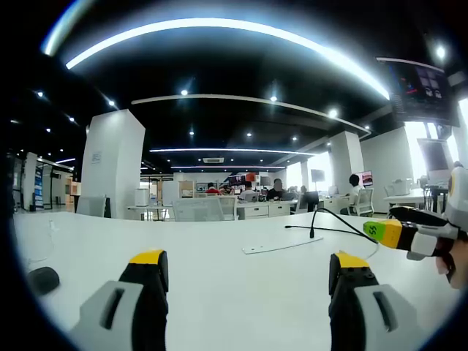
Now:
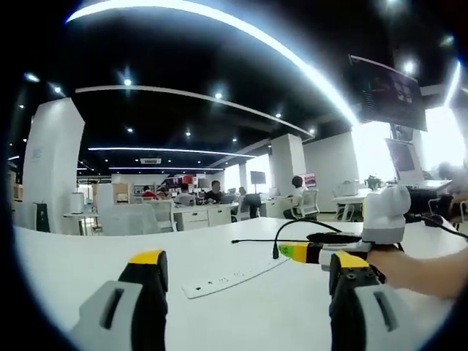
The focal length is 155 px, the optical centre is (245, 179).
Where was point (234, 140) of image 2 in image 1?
[293, 138]
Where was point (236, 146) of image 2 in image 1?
[296, 145]
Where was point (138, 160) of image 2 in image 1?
[201, 160]
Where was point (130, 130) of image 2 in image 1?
[190, 134]
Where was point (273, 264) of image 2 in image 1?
[308, 241]
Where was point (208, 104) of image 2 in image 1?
[262, 106]
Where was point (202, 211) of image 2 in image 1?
[263, 207]
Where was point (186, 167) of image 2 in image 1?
[249, 165]
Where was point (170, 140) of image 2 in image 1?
[230, 140]
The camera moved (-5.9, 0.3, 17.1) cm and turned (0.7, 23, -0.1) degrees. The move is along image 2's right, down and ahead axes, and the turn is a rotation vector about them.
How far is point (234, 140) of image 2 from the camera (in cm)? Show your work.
In image 1: (293, 138)
Lens distortion: small
Without the rotation = (293, 138) rotated by (-0.7, -23, 0.1) degrees = (229, 142)
Shift in x = 229 - 234 = -5 px, too small to triangulate
Depth ~ 505.2 cm
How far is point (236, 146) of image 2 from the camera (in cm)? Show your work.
In image 1: (296, 145)
Lens distortion: small
Without the rotation = (296, 145) rotated by (-0.7, -23, 0.1) degrees = (232, 149)
Shift in x = 232 - 236 = -4 px, too small to triangulate
Depth ~ 563.5 cm
